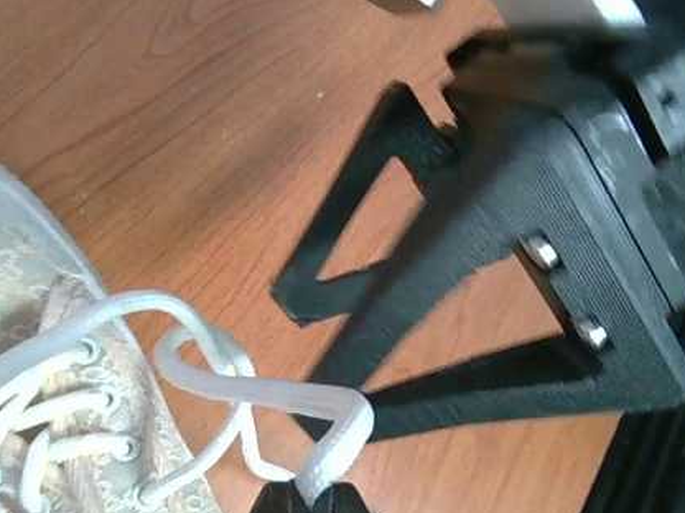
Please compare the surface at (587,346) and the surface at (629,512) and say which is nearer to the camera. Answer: the surface at (587,346)
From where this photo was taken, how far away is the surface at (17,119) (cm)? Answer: 24.0cm
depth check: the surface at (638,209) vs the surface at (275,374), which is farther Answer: the surface at (275,374)
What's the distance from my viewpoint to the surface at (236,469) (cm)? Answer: 25.4cm
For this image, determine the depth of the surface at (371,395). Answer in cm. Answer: 14.3cm
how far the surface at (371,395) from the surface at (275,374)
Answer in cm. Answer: 13.6cm
